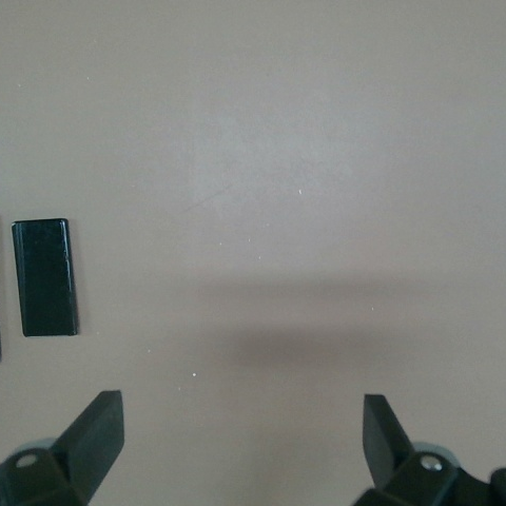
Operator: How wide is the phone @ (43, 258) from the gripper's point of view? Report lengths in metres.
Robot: Around 0.075 metres, I'd say.
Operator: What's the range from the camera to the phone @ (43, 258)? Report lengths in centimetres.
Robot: The depth is 53.8 centimetres.
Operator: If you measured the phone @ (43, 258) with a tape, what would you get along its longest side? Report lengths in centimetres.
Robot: 15.6 centimetres.
